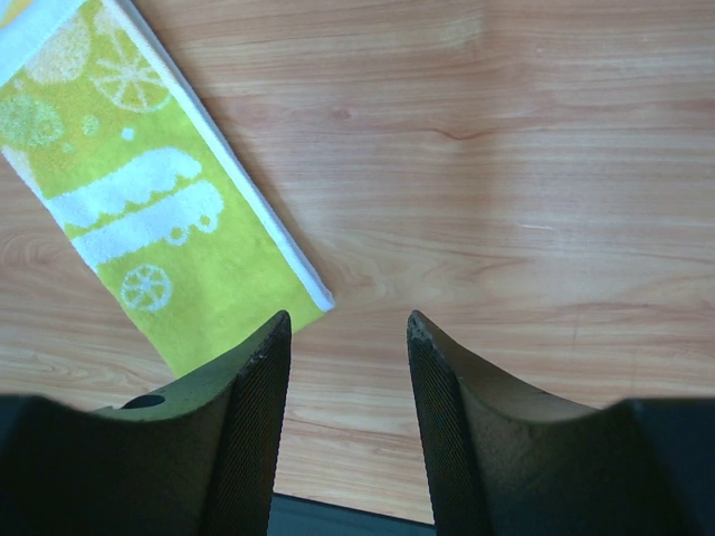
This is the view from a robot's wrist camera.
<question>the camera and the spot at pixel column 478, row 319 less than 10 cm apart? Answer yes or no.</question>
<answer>no</answer>
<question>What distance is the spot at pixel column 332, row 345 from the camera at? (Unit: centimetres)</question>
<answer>Close to 26.3 cm.</answer>
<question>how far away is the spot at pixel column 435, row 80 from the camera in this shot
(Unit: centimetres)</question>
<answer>Estimated at 20.1 cm.</answer>
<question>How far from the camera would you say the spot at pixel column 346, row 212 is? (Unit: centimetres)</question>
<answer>Maybe 23.4 cm.</answer>
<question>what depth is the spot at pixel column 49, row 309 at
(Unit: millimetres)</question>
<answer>The camera is 320 mm from the spot at pixel column 49, row 309.</answer>
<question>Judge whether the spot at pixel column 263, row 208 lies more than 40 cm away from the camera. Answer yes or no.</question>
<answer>no</answer>
